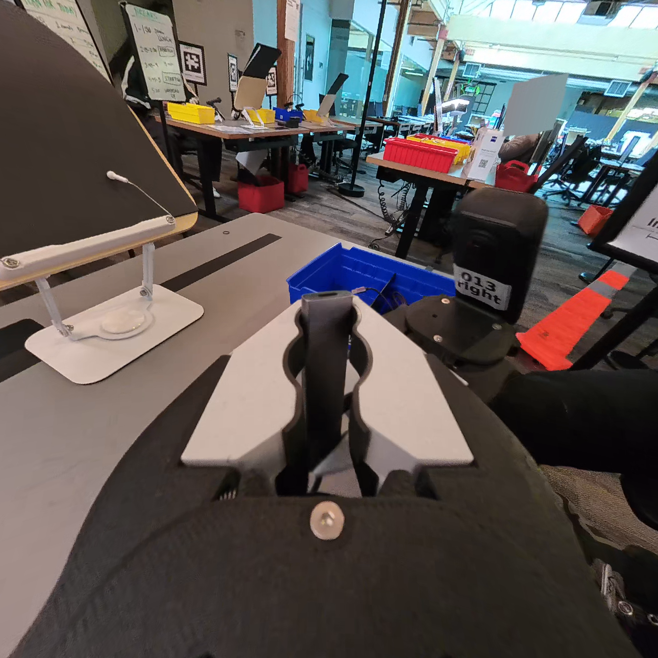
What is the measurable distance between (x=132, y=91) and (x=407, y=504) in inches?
143.39

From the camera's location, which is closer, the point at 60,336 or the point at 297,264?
the point at 60,336

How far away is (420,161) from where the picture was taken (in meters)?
1.625

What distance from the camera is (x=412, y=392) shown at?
0.261 ft

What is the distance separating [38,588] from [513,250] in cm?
45.1

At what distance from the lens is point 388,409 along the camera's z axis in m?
0.075

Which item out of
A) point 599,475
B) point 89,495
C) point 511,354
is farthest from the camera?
point 599,475

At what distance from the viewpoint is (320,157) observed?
4.449 metres

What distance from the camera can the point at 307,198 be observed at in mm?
3470

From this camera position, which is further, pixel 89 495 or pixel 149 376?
pixel 149 376

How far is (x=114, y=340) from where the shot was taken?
1.494 feet

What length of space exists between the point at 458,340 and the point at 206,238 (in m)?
0.780

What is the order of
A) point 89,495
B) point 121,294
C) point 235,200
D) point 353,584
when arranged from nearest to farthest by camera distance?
point 353,584, point 89,495, point 121,294, point 235,200

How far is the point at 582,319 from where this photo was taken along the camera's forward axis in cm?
145.1

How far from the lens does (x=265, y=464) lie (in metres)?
0.067

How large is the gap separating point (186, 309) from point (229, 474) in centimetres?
54.3

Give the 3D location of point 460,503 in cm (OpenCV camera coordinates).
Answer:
(2.6, 3.5, 5.5)

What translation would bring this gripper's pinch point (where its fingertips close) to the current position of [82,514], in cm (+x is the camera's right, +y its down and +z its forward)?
(-25.3, 20.6, 13.1)

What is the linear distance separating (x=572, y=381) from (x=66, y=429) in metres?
0.585

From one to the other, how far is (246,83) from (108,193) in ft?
8.474

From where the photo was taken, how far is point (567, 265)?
9.595 ft

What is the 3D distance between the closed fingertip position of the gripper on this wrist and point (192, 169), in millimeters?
4463

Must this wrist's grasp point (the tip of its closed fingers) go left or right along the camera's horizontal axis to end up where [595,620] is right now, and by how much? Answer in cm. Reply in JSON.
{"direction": "right", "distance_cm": 4.0}

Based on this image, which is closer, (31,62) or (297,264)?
(31,62)

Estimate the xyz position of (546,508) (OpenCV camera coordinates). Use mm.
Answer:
(43, 35, 54)

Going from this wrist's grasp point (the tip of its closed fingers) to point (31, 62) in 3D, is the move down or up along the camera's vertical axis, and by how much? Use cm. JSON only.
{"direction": "up", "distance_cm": 35.0}

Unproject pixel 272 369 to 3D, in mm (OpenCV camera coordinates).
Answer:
(-18, 13, 88)
